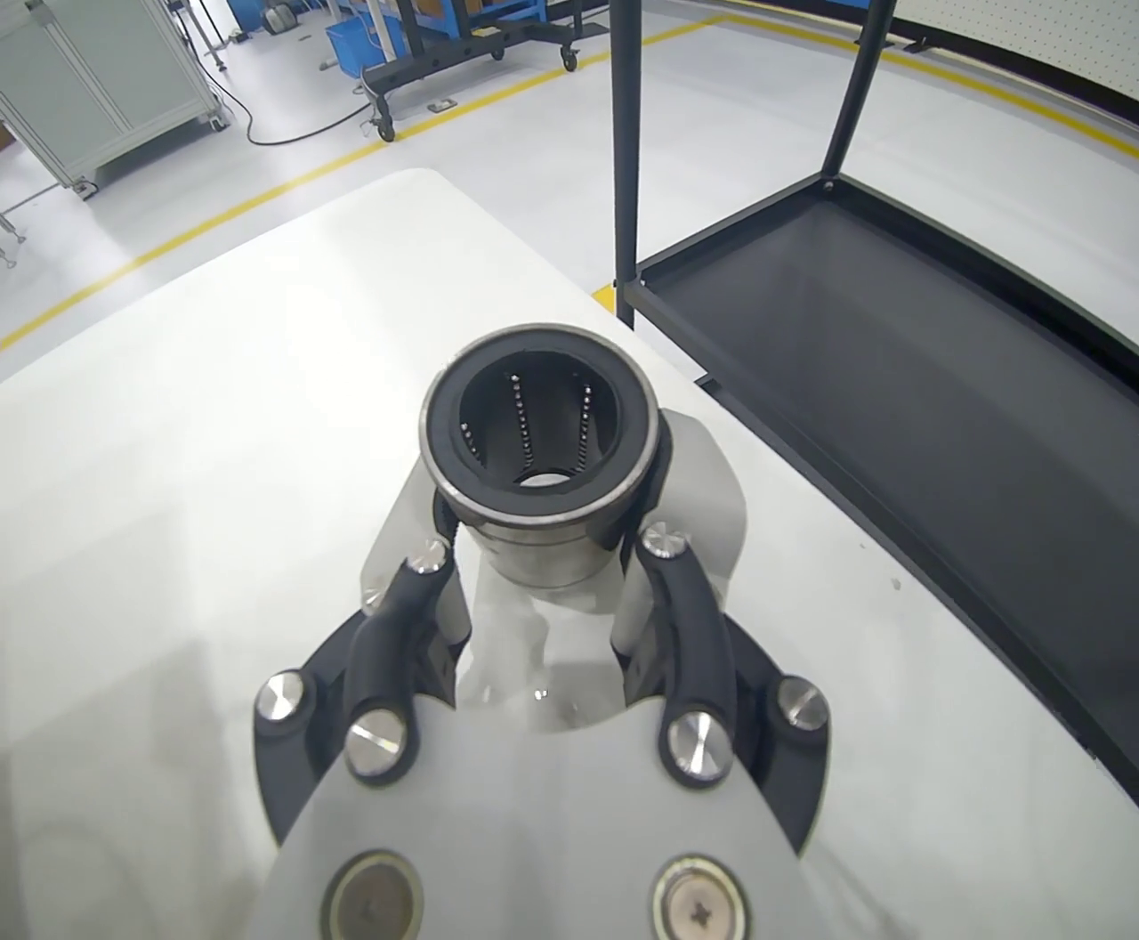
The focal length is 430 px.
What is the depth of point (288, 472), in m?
0.184
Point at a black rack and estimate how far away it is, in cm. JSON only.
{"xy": [950, 400], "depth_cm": 38.2}
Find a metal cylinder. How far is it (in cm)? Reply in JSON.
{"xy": [539, 425], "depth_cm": 12.1}
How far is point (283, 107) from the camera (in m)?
2.257
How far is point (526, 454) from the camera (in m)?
0.130
